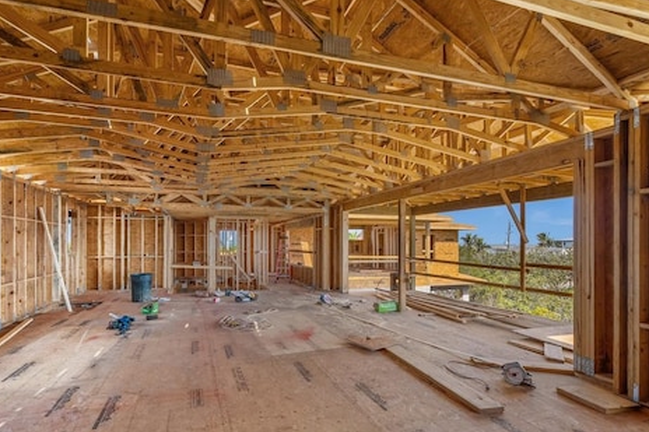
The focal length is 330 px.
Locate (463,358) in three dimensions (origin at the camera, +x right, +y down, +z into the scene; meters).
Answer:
(2.06, 2.20, 5.21)

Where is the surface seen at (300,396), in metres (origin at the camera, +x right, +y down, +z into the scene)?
(-0.30, 2.06, 3.59)

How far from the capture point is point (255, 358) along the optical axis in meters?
4.76

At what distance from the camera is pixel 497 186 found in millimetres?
8812

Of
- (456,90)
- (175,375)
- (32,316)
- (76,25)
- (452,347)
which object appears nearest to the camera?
(76,25)

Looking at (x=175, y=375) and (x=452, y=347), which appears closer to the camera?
(x=175, y=375)

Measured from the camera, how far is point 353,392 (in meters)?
3.79

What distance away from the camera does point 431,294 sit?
39.2ft

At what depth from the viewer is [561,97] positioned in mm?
4089

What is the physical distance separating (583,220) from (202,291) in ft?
35.4

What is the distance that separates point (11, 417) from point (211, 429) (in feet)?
6.80

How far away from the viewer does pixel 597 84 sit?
4.60 metres

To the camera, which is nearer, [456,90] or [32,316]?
[456,90]

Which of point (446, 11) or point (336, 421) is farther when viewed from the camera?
point (446, 11)

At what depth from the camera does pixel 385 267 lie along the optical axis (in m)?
18.4

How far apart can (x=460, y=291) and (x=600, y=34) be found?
51.1ft

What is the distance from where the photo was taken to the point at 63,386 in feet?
11.3

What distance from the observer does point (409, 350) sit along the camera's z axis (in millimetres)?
5397

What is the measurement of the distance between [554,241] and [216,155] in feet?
112

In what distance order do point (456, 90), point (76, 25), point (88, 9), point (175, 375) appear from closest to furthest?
point (88, 9), point (76, 25), point (175, 375), point (456, 90)

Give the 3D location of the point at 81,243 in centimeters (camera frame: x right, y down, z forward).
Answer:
(-894, 104, 1092)

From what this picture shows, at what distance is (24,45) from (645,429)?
6.81 metres

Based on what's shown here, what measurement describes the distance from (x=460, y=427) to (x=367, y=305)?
6.45 meters
